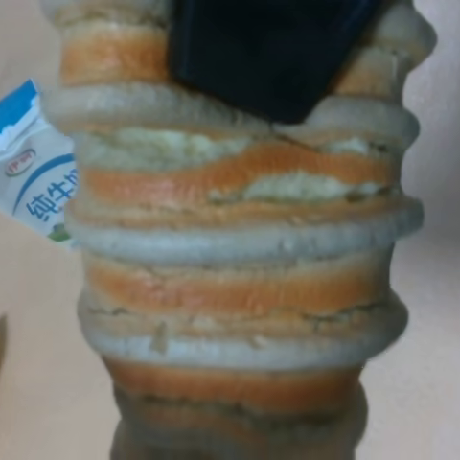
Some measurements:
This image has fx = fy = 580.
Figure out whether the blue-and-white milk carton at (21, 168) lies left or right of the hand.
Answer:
left
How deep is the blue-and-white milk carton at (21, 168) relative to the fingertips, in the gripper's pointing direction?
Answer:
23.2 cm
